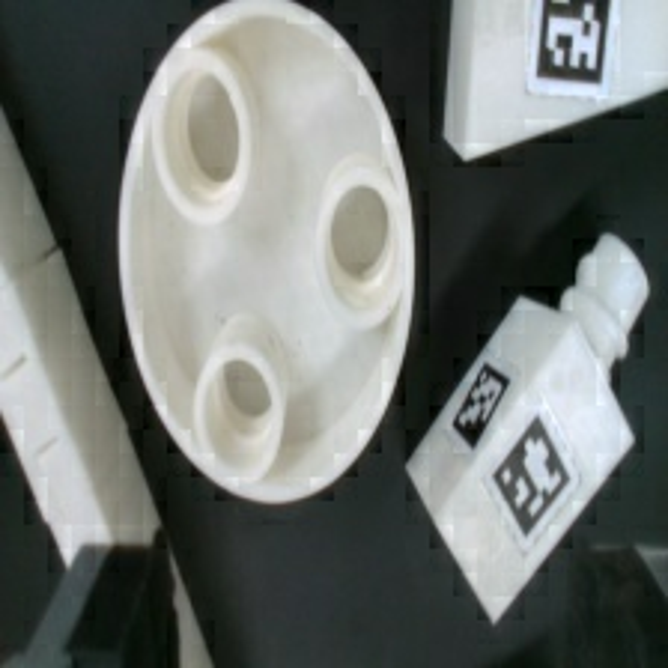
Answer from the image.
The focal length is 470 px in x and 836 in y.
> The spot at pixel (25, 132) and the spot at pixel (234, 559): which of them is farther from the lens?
the spot at pixel (234, 559)
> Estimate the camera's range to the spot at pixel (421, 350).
about 19.8 cm
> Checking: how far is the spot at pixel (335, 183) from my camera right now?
about 15.6 cm
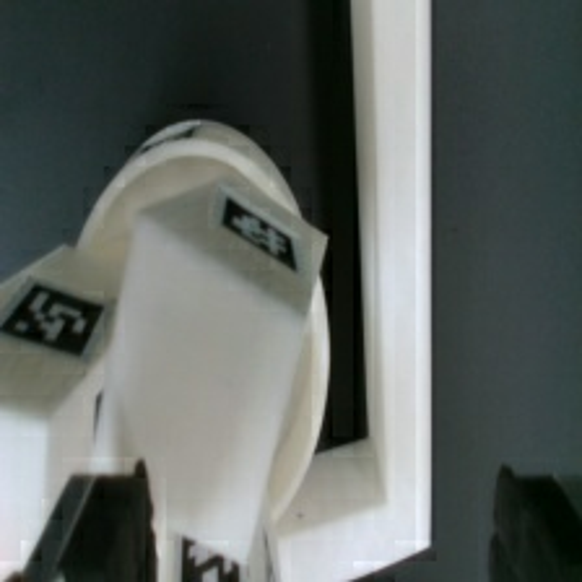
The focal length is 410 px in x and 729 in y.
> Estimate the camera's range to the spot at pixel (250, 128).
about 17.3 cm
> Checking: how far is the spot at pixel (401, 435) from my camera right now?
about 17.8 cm
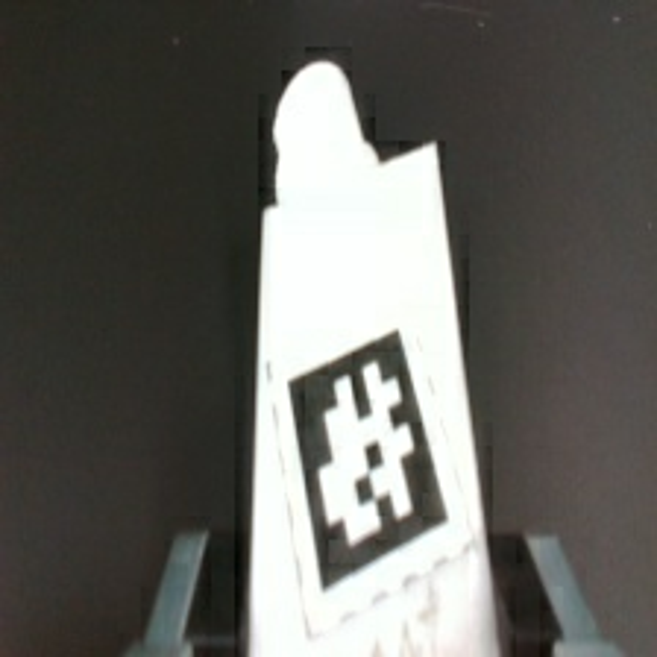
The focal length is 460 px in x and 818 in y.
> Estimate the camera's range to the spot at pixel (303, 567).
about 6.9 cm
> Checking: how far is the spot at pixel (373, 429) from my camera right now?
about 7.6 cm
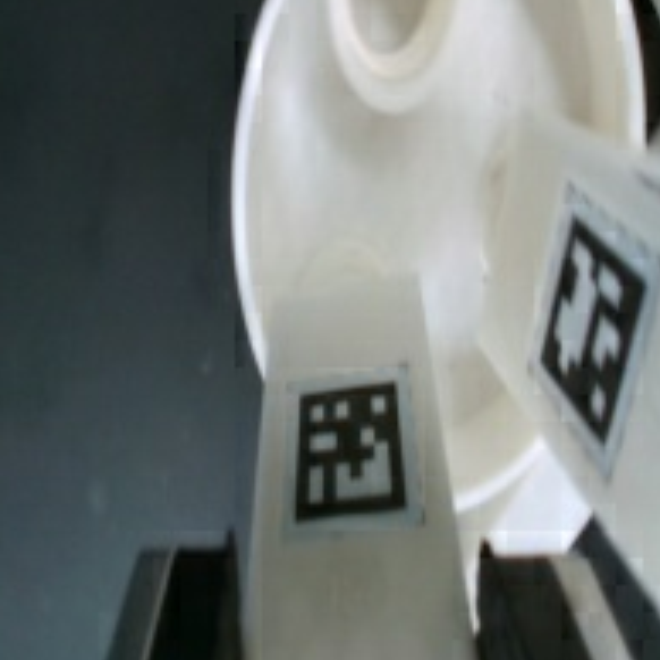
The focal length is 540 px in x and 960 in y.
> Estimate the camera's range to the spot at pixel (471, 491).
about 15.4 cm
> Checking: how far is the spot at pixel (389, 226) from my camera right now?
about 16.0 cm
